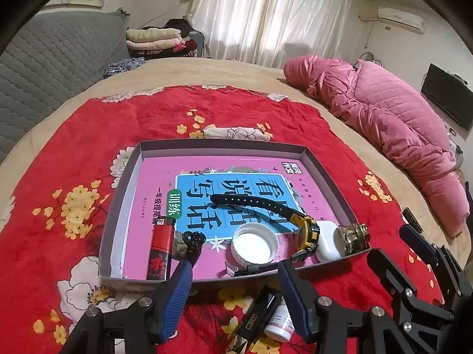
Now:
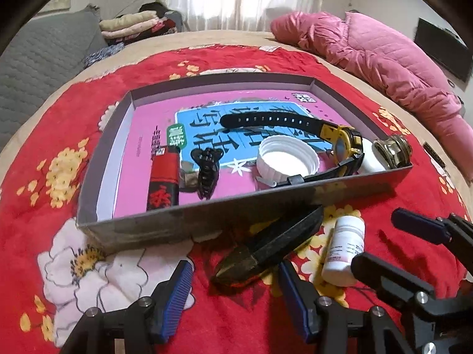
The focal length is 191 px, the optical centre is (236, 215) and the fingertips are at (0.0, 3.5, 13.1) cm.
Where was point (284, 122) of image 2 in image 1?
[262, 205]
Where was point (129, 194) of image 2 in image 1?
[134, 252]
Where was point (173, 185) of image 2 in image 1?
[167, 255]
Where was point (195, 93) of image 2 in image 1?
[196, 154]
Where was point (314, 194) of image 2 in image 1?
[266, 279]
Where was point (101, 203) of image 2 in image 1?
[113, 255]
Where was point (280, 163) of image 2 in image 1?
[246, 249]
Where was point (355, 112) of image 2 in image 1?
[333, 190]
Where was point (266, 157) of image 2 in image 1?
[238, 241]
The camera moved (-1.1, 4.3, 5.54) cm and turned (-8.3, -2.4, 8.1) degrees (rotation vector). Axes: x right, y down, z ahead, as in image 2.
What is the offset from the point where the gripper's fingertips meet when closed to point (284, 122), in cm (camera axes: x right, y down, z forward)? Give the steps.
Match in image 1: (262, 205)
Lens distortion: too large to triangulate
Estimated depth ≈ 17.1 cm
Right of the camera ≈ 4.8 cm
Down from the camera ≈ -9.3 cm
From the fingertips = (right, down, depth) − fingertips = (4.8, -9.3, 17.1) − (0.0, 3.5, 13.1) = (4.8, -12.8, 4.0) cm
Would the fingertips close on that exact spot? no
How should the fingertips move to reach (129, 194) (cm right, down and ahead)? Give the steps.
Match in image 1: (134, 252)
Lens distortion: too large to triangulate
Estimated depth ≈ 13.3 cm
Right of the camera ≈ -8.4 cm
Down from the camera ≈ -1.6 cm
From the fingertips = (right, down, depth) − fingertips = (-8.4, -1.6, 13.3) − (0.0, 3.5, 13.1) = (-8.4, -5.1, 0.2) cm
Would the fingertips close on that exact spot? no
